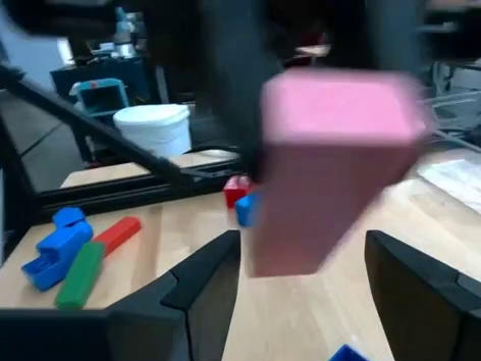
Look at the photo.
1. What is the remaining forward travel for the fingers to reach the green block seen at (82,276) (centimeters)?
18.5cm.
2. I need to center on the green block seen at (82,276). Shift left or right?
Left.
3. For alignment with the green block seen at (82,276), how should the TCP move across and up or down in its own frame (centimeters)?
Left by 20.4cm, then down by 15.0cm.
